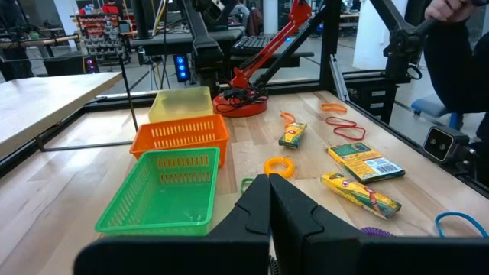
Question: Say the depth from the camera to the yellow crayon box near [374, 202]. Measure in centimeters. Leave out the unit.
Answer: 29.5

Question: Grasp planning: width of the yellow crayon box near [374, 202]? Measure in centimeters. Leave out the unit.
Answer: 2.5

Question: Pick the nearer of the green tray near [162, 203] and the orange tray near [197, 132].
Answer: green tray

